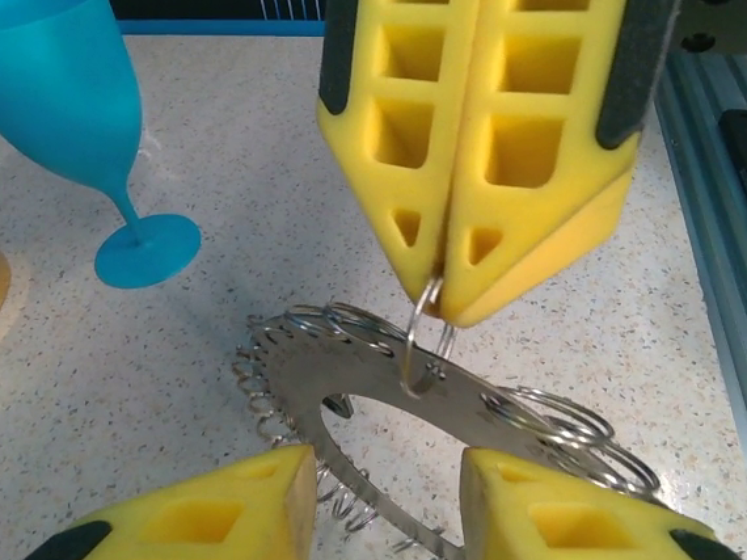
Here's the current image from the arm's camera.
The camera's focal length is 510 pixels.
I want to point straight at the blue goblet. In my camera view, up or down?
up
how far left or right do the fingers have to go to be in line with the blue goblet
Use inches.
6 inches left
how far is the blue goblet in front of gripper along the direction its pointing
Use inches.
7 inches
